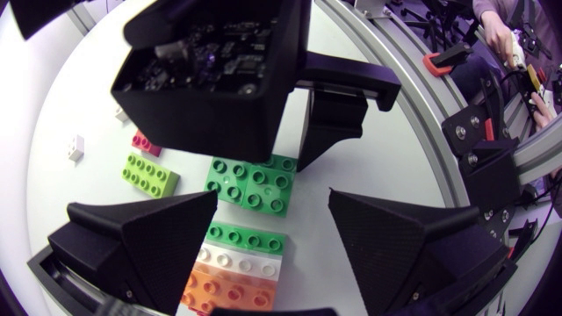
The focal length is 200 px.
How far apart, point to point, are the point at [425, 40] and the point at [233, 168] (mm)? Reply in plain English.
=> About 1934 mm.
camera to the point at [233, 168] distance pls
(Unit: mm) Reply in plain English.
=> 141 mm.
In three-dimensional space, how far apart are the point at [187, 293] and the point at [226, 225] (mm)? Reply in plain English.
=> Somewhere around 66 mm.
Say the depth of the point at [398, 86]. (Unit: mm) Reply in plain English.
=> Maybe 88 mm.
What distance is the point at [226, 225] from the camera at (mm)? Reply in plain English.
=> 147 mm, roughly.
